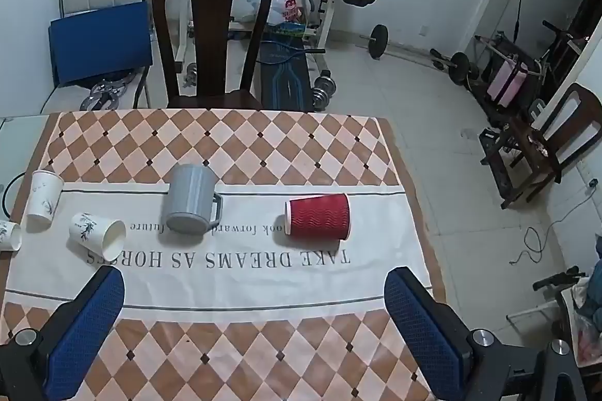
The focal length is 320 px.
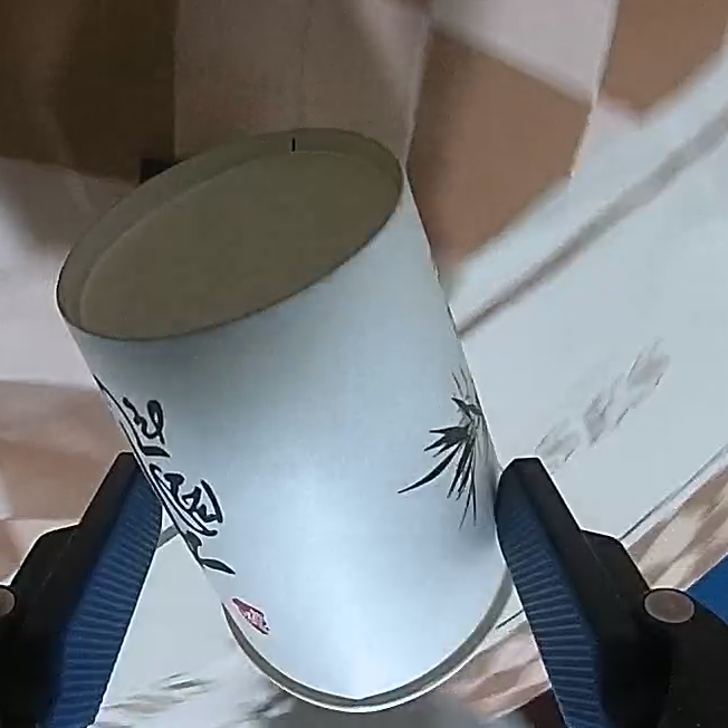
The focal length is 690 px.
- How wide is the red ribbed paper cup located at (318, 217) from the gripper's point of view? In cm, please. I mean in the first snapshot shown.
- 7.1 cm
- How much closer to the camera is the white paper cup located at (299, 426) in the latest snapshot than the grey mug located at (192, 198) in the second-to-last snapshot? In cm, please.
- 39.5 cm
